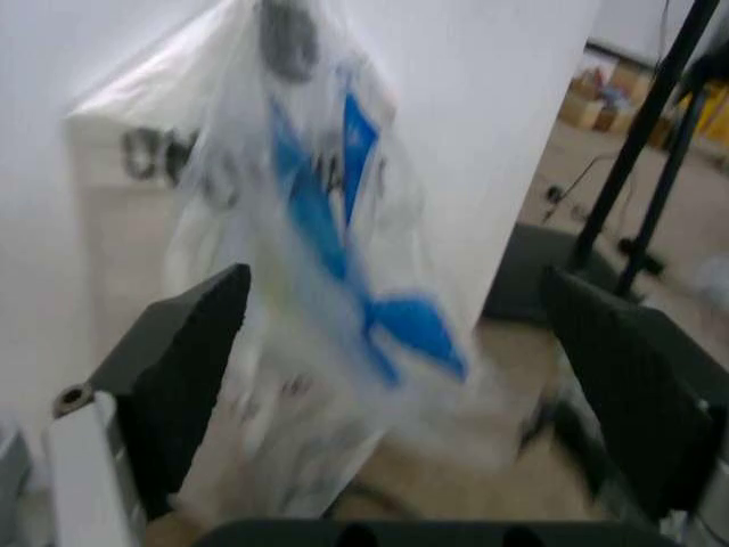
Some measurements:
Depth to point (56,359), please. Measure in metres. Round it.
0.37 m

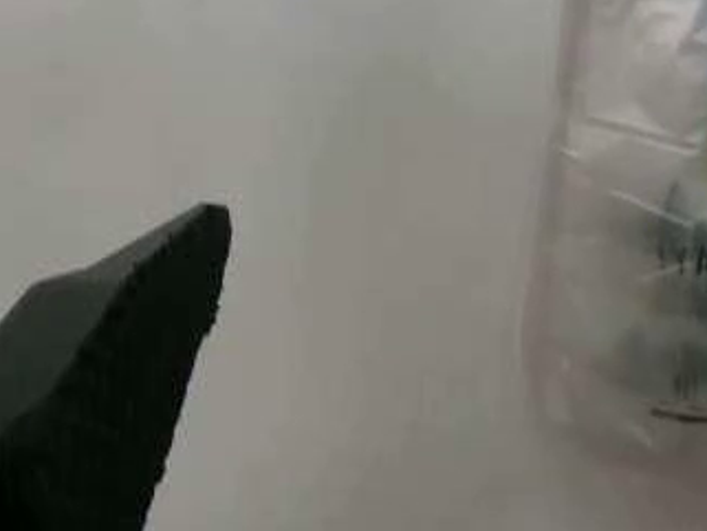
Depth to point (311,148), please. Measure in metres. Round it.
0.49 m

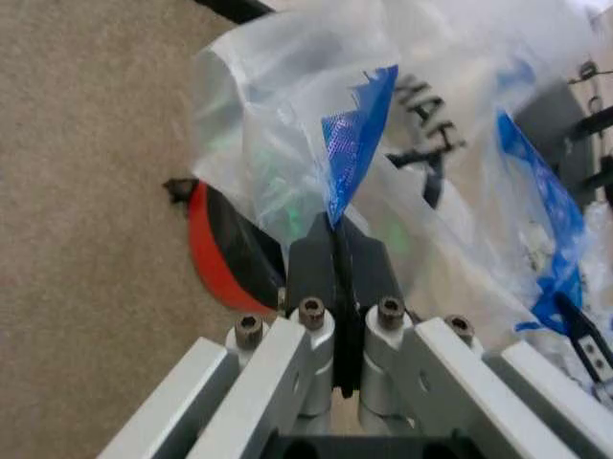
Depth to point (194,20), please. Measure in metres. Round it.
0.52 m

